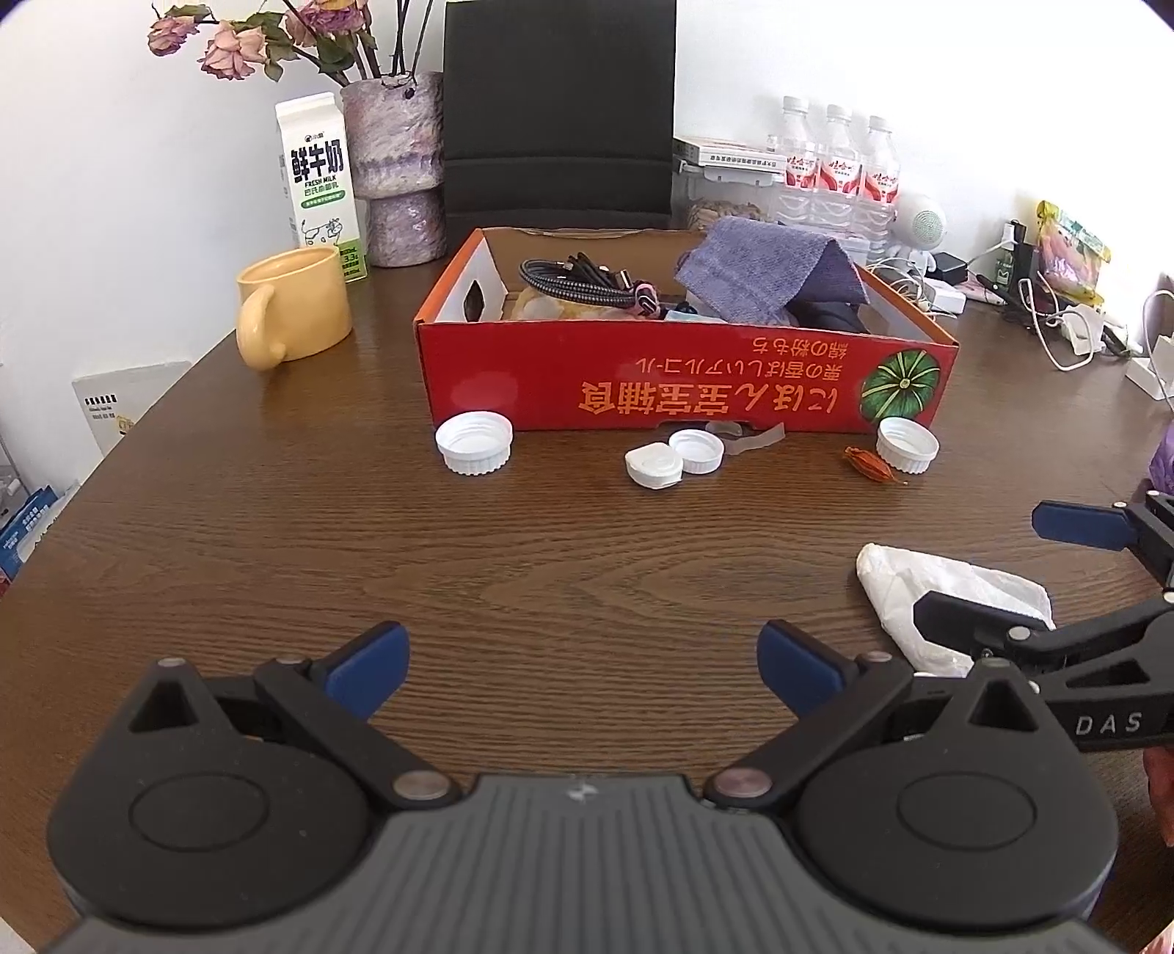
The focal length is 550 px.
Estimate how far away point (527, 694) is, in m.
0.189
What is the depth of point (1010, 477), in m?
0.291
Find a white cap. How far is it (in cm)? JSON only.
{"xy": [475, 442], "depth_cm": 28.2}
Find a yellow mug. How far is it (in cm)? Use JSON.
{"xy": [295, 310], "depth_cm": 37.9}
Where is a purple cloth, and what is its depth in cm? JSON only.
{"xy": [748, 266], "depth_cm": 32.4}
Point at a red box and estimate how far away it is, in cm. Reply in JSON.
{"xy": [552, 376], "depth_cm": 29.1}
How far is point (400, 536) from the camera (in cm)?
25.0
